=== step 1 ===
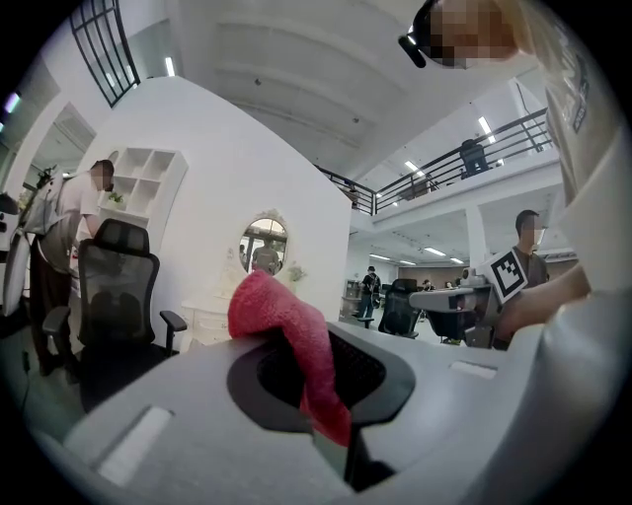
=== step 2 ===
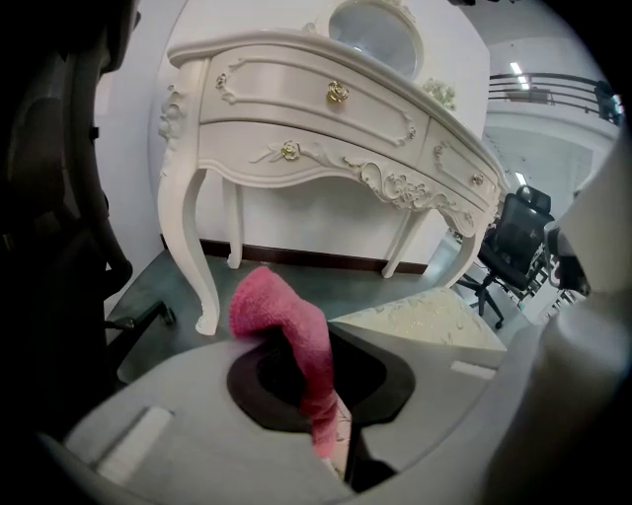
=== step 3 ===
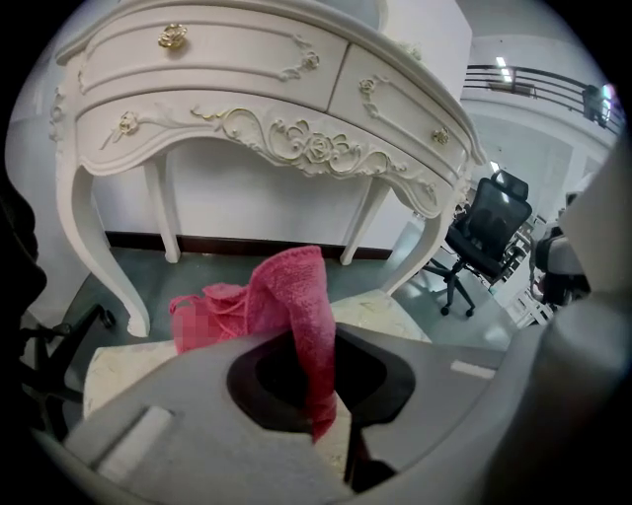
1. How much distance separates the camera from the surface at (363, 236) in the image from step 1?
16.2 ft
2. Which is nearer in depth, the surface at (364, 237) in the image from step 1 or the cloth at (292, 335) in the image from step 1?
The cloth at (292, 335) in the image from step 1
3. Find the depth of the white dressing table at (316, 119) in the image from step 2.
0.6 ft
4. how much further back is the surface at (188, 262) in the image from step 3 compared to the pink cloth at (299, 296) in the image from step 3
1.7 ft
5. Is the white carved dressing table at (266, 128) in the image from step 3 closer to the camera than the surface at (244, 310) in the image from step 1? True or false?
False
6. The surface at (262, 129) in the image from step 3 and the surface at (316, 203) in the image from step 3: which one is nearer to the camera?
The surface at (262, 129) in the image from step 3
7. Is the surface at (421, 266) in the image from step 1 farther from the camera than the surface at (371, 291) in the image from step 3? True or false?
True
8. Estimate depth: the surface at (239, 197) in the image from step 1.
4.4 ft
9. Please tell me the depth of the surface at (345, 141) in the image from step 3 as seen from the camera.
0.6 ft
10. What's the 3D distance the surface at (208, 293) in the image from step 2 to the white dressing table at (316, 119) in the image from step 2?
1.6 ft
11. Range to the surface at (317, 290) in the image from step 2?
2.5 ft
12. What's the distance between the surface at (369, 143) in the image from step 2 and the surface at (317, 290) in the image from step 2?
2.3 ft
